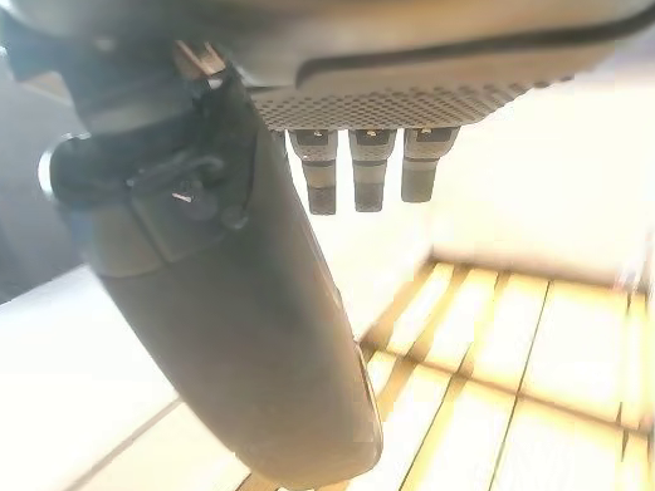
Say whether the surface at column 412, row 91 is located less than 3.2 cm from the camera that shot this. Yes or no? no
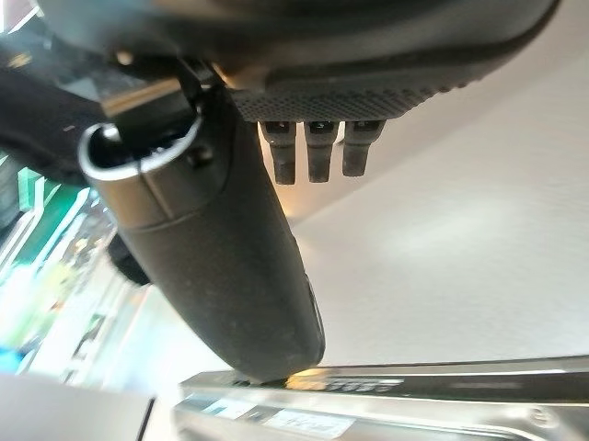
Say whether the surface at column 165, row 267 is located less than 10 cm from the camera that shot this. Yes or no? yes
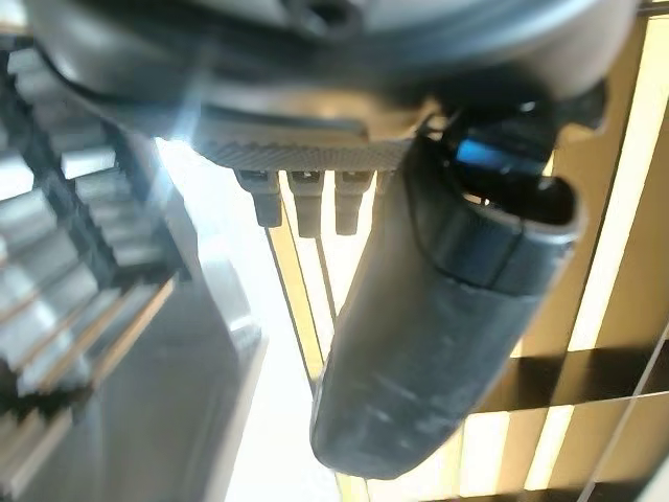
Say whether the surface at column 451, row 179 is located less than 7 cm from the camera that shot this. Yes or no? yes
